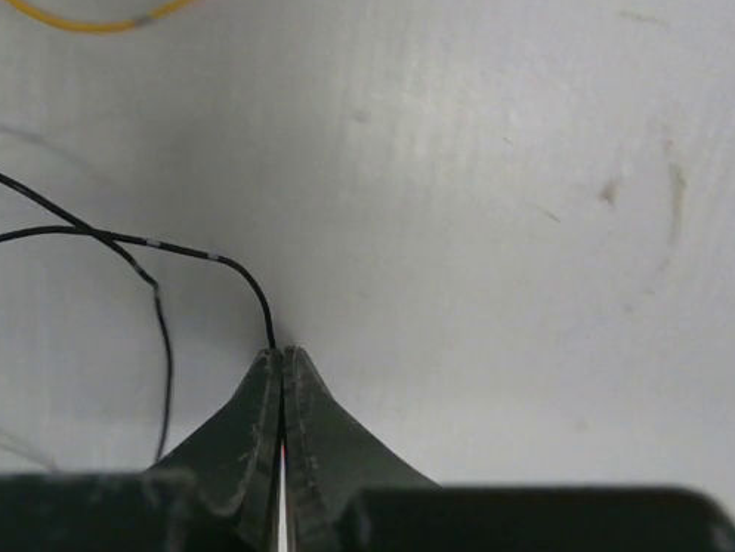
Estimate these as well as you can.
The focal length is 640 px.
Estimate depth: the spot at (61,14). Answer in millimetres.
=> ~115 millimetres.
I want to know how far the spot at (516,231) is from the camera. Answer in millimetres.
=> ~148 millimetres.
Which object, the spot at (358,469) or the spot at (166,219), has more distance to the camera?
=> The spot at (166,219).
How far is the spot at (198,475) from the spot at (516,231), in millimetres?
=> ~97 millimetres.
